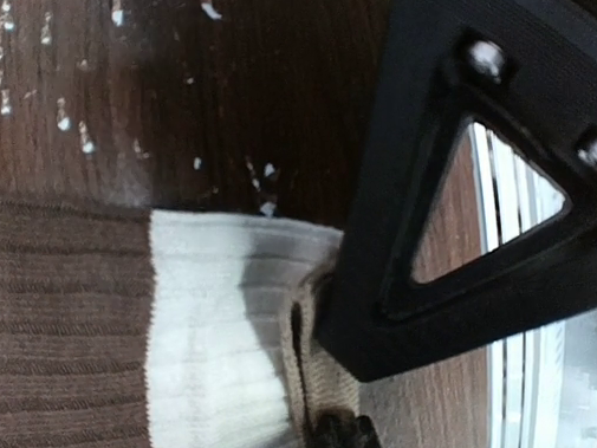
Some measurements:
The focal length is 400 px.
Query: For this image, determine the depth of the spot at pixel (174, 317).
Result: 0.074 metres
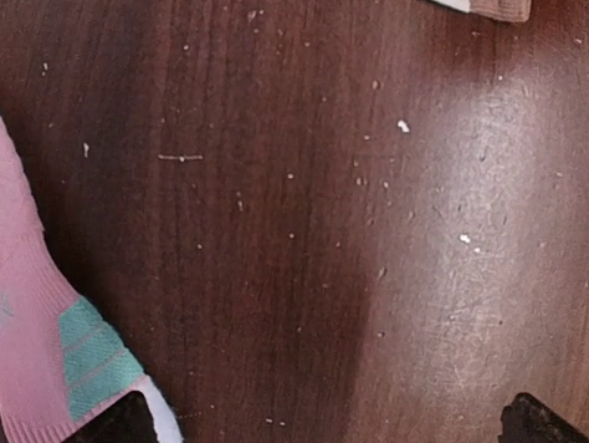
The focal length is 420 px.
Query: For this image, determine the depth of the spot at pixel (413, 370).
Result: 0.160 metres
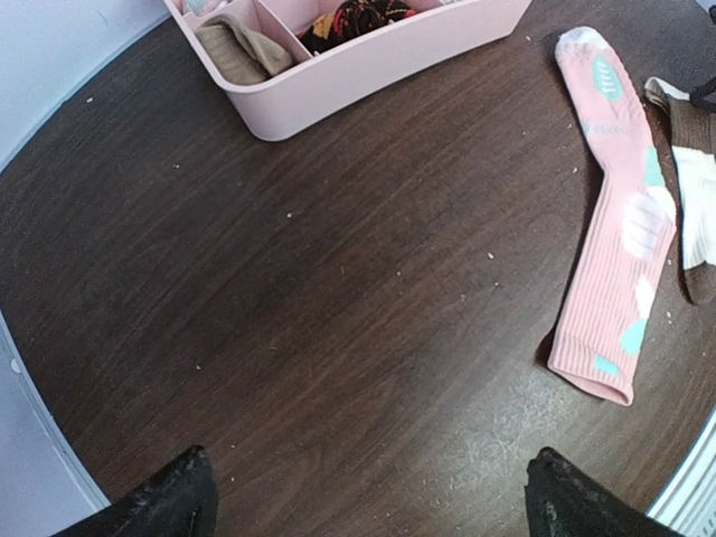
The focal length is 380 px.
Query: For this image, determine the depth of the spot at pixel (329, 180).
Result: 0.277 metres
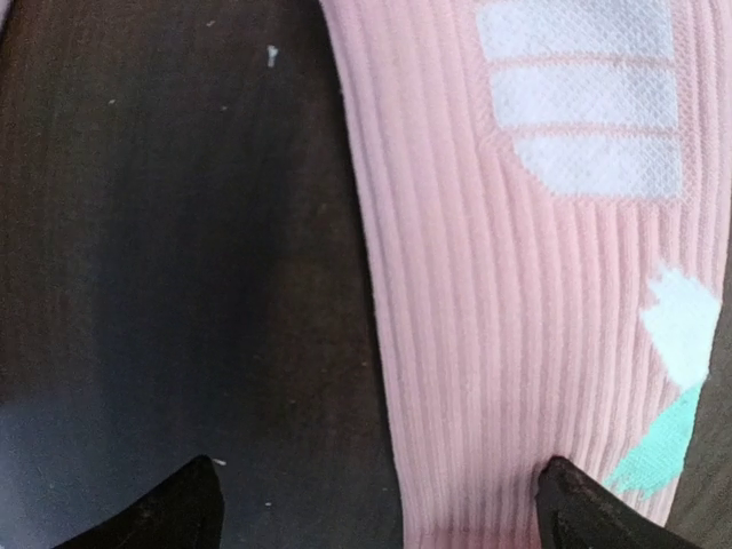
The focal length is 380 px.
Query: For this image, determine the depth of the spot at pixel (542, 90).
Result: 0.069 metres
